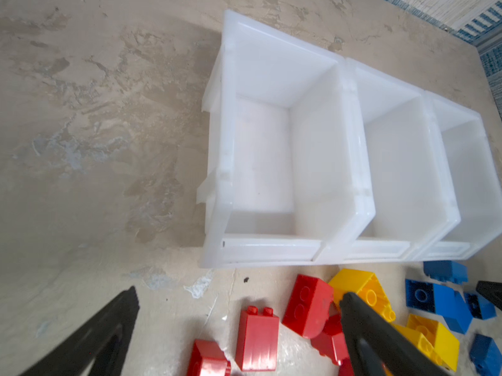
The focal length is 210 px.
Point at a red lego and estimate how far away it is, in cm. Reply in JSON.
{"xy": [257, 332], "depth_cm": 17.9}
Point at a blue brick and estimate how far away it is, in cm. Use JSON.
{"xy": [441, 270], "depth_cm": 27.6}
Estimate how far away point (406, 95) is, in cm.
23.8
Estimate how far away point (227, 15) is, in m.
0.160
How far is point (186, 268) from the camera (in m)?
0.184
